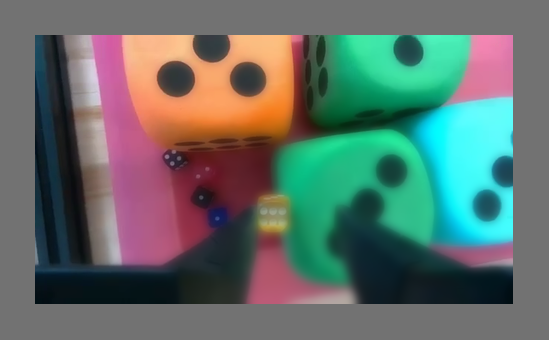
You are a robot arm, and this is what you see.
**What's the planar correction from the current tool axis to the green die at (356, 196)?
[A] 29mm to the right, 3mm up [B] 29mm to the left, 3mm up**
A

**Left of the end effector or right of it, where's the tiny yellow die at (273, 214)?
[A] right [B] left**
B

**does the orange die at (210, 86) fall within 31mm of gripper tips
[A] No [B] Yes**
A

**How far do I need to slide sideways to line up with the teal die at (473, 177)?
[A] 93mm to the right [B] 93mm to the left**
A

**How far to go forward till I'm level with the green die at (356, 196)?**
11mm

